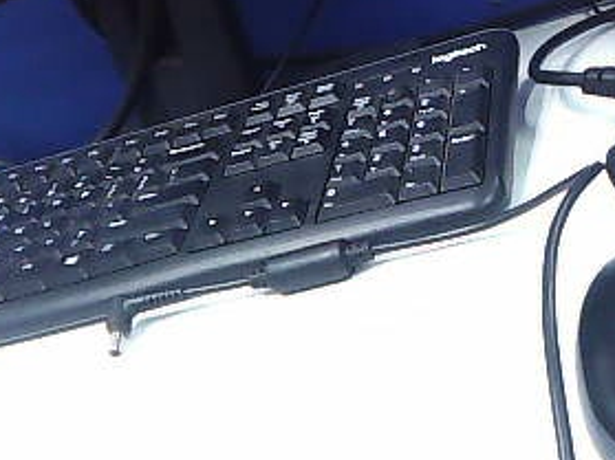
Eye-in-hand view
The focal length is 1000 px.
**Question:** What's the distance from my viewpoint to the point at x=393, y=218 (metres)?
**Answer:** ~0.402 m.

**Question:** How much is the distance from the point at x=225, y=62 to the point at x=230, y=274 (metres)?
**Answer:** ~0.183 m.

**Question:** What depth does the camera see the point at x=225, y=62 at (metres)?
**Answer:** ~0.572 m.

